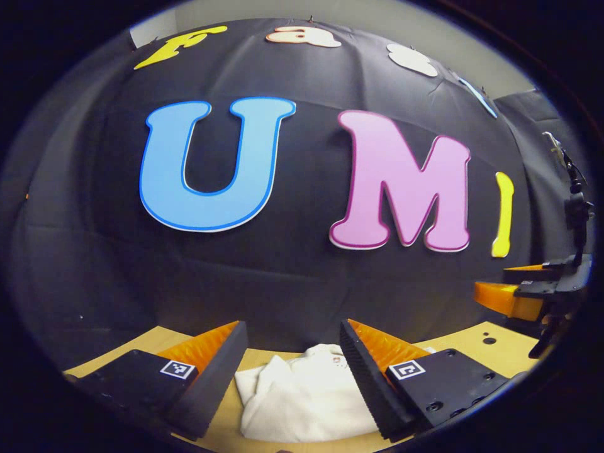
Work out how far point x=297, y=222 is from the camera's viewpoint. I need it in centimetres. 34.1 centimetres
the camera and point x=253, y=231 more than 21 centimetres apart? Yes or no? yes
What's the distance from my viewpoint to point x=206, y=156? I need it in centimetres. 31.3 centimetres
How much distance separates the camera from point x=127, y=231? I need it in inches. 12.5 inches
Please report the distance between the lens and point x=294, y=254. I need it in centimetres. 34.9 centimetres
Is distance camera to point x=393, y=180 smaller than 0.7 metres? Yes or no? yes
